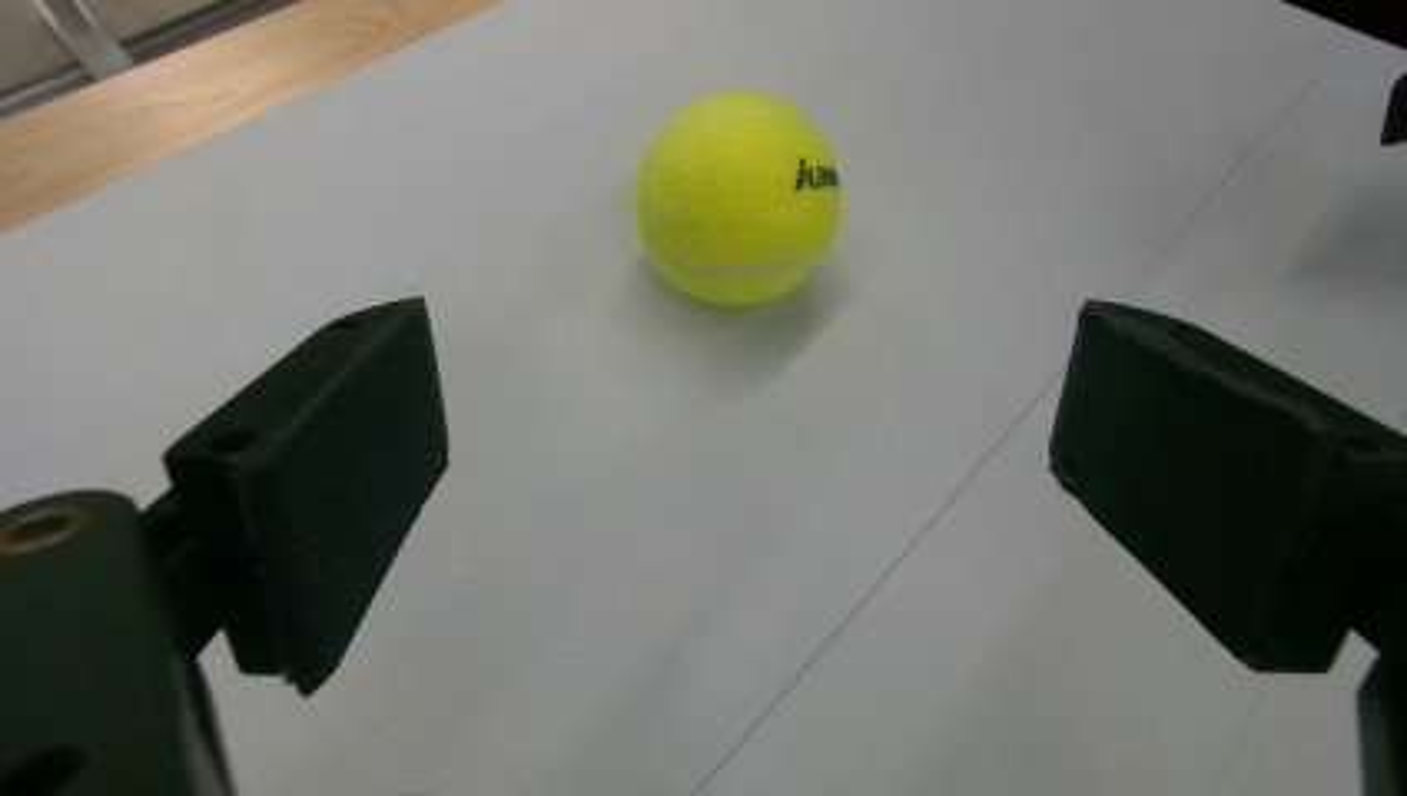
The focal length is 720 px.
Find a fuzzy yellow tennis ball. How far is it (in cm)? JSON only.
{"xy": [741, 177], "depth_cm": 20.1}
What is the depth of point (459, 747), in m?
0.174
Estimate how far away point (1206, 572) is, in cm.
7.4
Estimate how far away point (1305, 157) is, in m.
0.314
